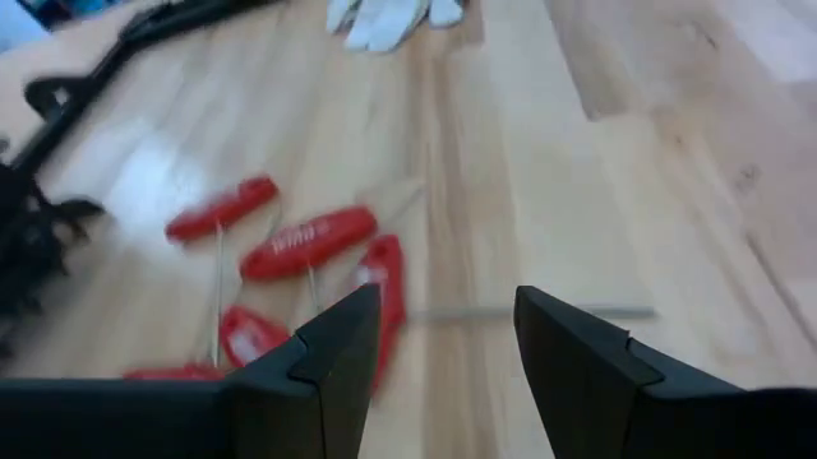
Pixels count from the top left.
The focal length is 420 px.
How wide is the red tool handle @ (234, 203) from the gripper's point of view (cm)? About 2.1 cm
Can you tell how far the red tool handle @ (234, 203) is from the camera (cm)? About 25.7 cm
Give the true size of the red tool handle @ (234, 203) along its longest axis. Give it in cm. About 7.6 cm
